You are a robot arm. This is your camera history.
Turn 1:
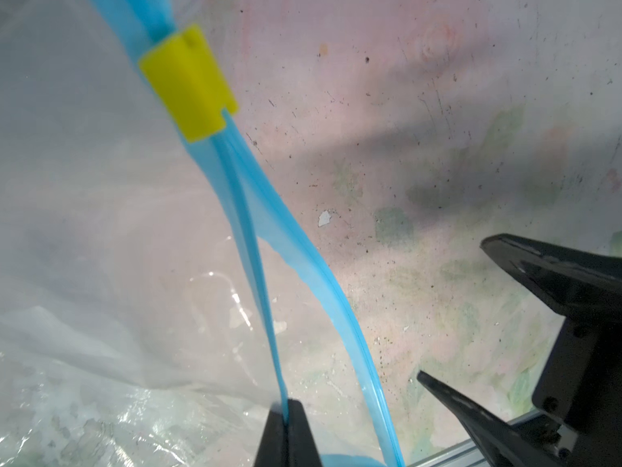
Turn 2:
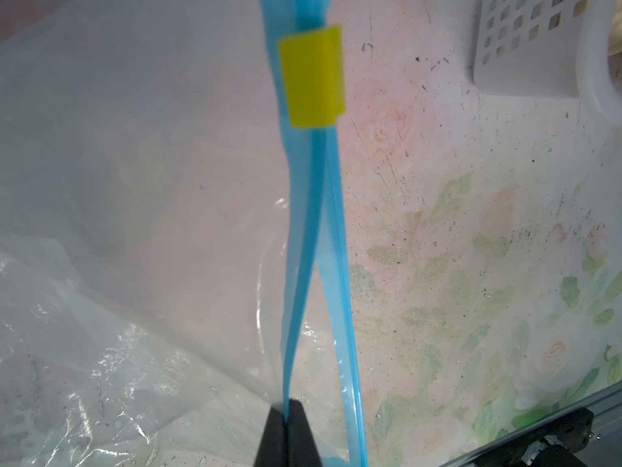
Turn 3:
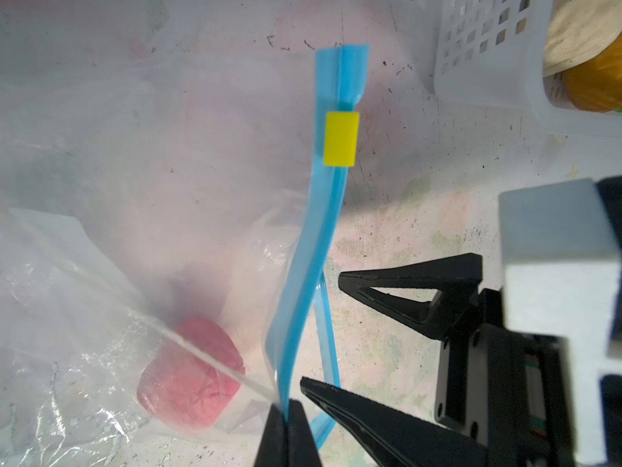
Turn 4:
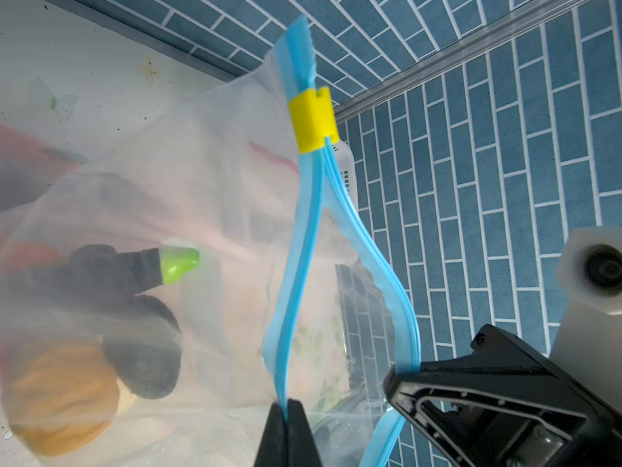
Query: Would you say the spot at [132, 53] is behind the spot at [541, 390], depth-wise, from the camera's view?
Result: Yes.
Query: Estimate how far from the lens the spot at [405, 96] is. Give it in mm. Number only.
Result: 722
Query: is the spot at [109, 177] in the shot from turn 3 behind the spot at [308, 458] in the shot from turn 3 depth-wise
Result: Yes.
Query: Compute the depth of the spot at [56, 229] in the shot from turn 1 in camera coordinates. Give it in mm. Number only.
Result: 160
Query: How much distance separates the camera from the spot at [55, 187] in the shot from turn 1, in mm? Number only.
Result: 156
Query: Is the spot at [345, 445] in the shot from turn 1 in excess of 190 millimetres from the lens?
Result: Yes.
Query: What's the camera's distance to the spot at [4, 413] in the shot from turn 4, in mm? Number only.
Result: 236
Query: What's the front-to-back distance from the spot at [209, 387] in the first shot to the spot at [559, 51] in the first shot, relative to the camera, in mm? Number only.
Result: 35
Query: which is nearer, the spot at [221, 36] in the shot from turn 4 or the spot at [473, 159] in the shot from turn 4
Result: spot at [221, 36] in the shot from turn 4
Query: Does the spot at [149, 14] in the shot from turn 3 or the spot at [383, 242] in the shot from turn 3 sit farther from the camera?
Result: spot at [383, 242] in the shot from turn 3
